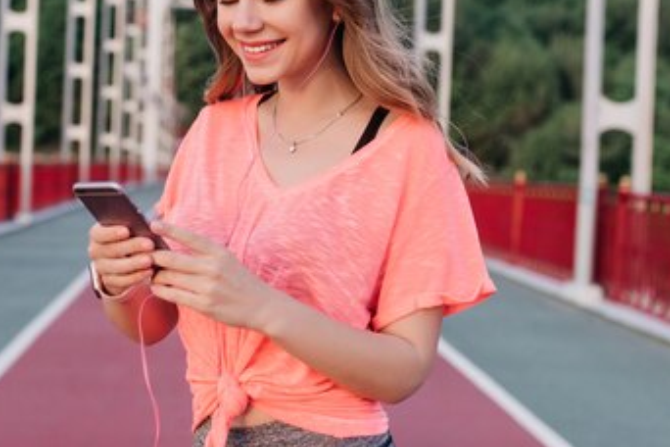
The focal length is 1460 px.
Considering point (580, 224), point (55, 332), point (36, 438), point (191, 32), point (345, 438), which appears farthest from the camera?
point (191, 32)

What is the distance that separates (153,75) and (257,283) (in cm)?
5189

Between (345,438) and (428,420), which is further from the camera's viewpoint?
(428,420)

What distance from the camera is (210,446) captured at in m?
1.71

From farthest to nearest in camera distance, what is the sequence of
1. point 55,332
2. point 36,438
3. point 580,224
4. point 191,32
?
point 191,32 → point 580,224 → point 55,332 → point 36,438

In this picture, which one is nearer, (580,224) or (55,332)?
(55,332)

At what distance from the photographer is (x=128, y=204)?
154cm

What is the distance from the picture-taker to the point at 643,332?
10959 millimetres

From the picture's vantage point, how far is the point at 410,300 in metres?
1.73

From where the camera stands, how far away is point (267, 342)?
66.8 inches

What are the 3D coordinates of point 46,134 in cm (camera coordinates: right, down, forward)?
(-1530, -471, 7694)

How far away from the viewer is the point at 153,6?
5248 cm

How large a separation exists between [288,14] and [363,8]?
0.34ft

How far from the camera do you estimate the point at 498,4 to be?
191 ft

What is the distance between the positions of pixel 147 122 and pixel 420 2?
30.6 meters

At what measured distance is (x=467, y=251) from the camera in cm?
177

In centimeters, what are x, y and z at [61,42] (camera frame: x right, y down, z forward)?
(-1388, -920, 7366)

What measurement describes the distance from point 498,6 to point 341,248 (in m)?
57.1

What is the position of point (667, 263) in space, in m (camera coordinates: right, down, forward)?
(2.52, 0.30, 11.16)

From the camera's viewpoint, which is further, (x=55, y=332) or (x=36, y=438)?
(x=55, y=332)

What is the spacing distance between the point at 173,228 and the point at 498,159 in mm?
56401

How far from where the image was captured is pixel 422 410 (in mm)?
7126

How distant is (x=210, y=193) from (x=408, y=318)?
314mm
